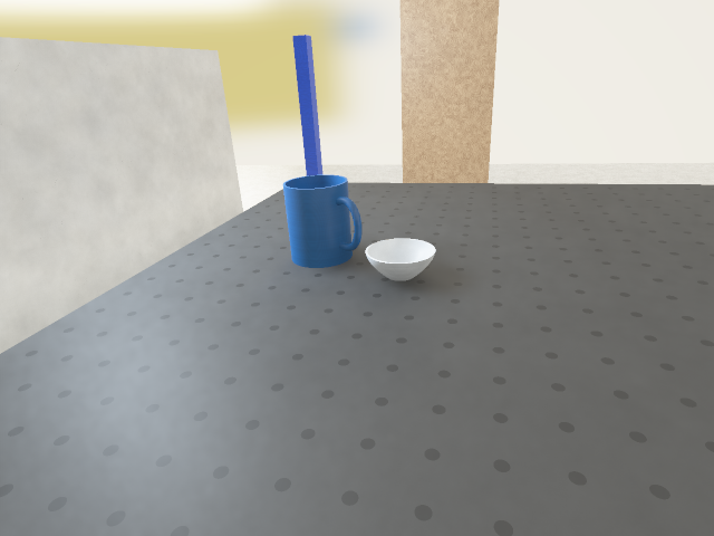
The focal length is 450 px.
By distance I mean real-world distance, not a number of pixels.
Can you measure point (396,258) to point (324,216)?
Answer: 10.7 centimeters.
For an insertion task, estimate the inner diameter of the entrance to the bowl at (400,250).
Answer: 8.0 centimeters.
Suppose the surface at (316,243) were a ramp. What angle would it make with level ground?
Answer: 90°.
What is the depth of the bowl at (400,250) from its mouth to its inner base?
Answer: 2.8 centimeters.
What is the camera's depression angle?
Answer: 23°.
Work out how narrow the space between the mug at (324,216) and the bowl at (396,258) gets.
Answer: 1.3 centimeters.
